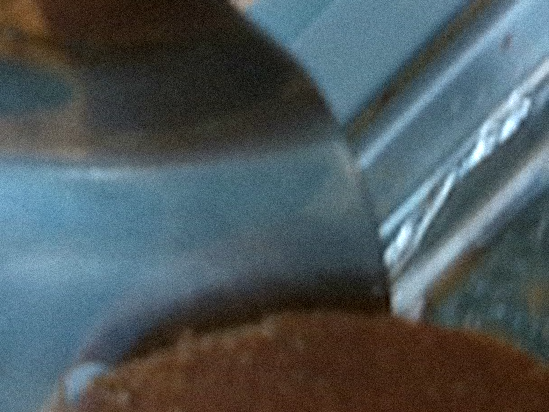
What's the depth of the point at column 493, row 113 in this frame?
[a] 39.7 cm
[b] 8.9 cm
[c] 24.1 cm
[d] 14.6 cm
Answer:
[d]
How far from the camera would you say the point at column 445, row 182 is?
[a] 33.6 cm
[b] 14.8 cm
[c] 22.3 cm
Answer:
[b]
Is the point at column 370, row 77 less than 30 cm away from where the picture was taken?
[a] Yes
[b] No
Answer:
[a]
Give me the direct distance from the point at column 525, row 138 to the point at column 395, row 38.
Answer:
2.5 cm
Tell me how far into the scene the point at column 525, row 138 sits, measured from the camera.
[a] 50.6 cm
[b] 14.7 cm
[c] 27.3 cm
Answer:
[b]
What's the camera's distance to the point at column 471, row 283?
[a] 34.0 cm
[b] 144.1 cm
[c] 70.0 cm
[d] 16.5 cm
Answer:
[d]
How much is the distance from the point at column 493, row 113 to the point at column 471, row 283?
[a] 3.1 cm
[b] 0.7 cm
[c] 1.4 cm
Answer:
[a]
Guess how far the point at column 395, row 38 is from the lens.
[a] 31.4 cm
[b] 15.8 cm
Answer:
[b]
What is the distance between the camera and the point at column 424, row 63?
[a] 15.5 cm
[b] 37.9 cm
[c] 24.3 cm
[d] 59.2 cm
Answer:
[a]
